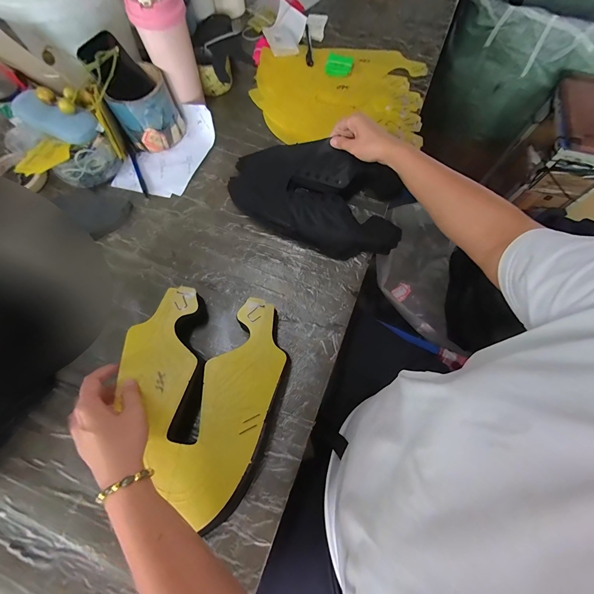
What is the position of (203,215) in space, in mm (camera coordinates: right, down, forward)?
(-172, -149, 532)

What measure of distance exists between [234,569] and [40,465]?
29.2 centimetres

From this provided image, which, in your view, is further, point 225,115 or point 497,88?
point 497,88

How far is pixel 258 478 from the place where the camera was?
38.8cm

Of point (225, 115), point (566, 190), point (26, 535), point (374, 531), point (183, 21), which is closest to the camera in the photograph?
point (374, 531)

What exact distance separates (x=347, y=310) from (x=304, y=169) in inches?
10.82

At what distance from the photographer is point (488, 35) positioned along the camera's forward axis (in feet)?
3.112

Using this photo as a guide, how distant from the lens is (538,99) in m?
1.095

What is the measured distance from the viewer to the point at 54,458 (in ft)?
1.304

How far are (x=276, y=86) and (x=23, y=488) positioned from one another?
81.0 centimetres

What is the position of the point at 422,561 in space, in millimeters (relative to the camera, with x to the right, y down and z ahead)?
(79, 168, 184)

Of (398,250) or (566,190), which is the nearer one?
(398,250)

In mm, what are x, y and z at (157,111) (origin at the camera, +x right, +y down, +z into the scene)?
(-246, -328, 513)

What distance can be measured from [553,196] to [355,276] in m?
1.033

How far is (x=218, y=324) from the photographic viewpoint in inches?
18.26

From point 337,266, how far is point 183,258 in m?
0.267

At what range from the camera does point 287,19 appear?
661mm

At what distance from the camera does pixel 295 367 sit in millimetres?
440

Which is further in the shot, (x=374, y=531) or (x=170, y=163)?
(x=170, y=163)

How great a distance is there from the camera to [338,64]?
63.8 cm

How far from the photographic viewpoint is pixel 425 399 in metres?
0.288

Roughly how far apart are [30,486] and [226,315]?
335 millimetres

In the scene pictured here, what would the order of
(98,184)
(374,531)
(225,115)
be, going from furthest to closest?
1. (225,115)
2. (98,184)
3. (374,531)
